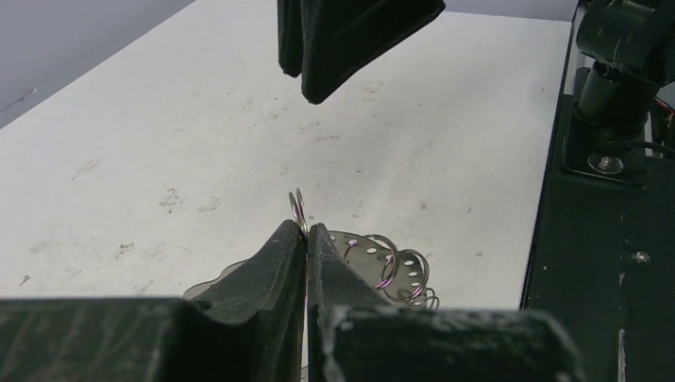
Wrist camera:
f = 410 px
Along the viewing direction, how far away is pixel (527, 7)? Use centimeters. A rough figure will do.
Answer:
68
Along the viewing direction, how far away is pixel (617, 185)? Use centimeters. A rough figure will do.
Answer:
39
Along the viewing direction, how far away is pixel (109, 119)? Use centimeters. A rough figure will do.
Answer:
56
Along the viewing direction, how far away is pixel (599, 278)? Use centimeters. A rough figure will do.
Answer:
33
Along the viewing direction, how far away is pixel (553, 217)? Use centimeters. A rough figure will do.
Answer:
38
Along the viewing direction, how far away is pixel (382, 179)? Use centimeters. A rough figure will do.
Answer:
43
